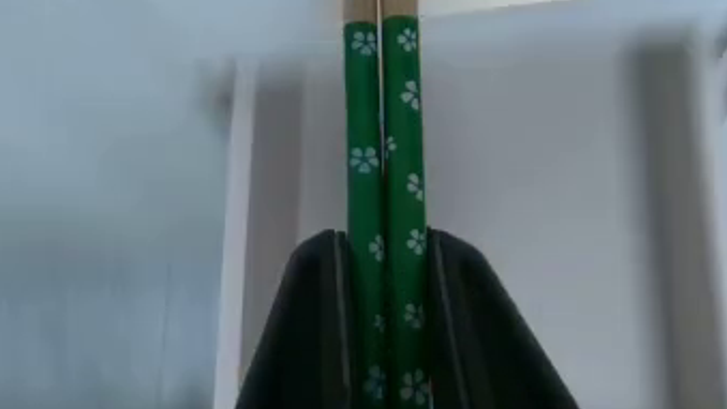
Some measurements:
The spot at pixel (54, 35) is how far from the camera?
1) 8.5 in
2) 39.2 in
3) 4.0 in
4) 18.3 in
4
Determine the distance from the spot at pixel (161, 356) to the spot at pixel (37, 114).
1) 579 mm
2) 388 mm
1
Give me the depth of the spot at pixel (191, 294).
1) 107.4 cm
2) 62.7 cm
1
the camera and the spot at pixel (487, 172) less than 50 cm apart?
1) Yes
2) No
2
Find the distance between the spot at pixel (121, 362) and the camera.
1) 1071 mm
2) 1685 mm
1
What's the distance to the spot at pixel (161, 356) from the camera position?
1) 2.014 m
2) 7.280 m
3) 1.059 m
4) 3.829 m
3
